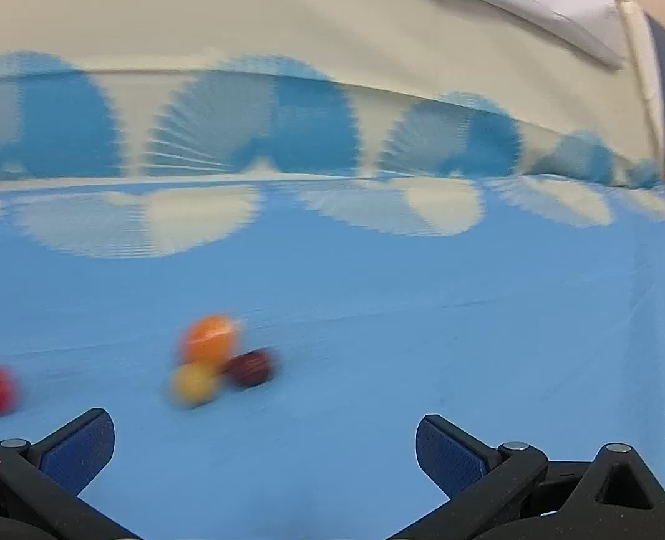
Is distance camera to the point at (320, 335) smaller than 0.57 m? Yes or no? Answer: Yes.
Find the depth of the point at (586, 451). A rough figure will do. Reply in plain English. Answer: Somewhere near 0.26 m.
If I'm looking through this camera, how far away is the point at (103, 182)? A rough figure will do. Reply in plain English. Answer: About 0.48 m.
